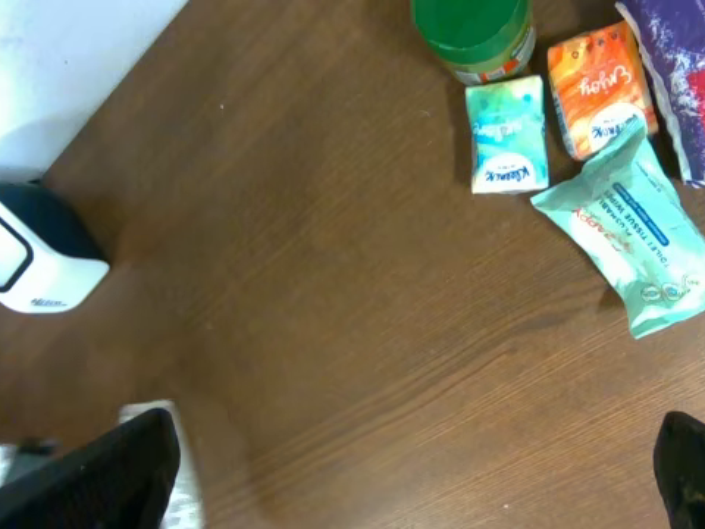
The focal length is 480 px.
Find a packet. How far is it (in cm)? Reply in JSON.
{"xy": [671, 274], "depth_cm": 29.0}
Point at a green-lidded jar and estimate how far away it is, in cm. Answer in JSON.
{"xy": [479, 34], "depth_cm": 26.9}
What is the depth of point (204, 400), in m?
0.464
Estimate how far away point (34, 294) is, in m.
0.452
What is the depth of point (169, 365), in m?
0.476
